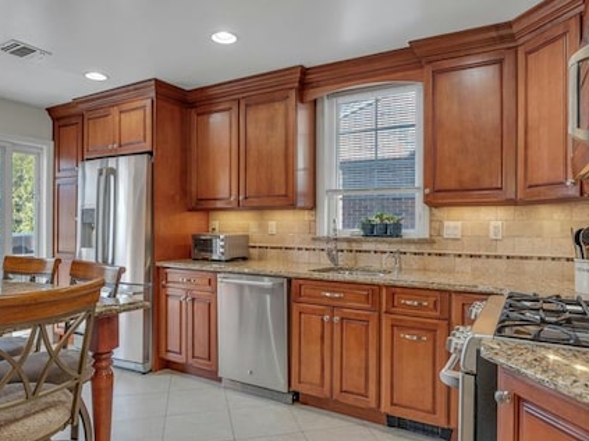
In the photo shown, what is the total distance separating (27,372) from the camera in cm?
179

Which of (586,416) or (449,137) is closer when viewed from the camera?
(586,416)

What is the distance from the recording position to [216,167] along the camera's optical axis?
12.5 ft

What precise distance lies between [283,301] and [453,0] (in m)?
2.06

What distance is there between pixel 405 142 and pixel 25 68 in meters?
2.95

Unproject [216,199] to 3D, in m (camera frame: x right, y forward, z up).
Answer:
(-0.68, 3.81, 0.18)

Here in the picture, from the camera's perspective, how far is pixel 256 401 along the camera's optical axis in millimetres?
3024

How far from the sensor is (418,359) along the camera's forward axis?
8.13ft

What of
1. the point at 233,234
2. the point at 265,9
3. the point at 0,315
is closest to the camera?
the point at 0,315

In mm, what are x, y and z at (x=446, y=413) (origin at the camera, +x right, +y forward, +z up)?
(850, 2369, -1083)

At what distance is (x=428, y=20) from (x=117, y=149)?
9.13 ft

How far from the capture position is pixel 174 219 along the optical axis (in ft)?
12.6

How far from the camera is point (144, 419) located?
8.96ft

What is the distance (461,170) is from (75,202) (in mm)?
3642

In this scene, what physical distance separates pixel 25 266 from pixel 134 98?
182cm

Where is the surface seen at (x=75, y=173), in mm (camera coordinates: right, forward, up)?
(-2174, 4357, 467)

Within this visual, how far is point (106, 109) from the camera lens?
400 cm

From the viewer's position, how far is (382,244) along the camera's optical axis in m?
3.27

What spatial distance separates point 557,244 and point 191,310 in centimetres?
267

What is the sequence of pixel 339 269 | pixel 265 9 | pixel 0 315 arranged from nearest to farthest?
1. pixel 0 315
2. pixel 265 9
3. pixel 339 269

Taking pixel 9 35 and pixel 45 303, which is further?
pixel 9 35

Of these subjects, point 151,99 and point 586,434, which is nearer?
point 586,434

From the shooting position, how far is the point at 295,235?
12.1 feet
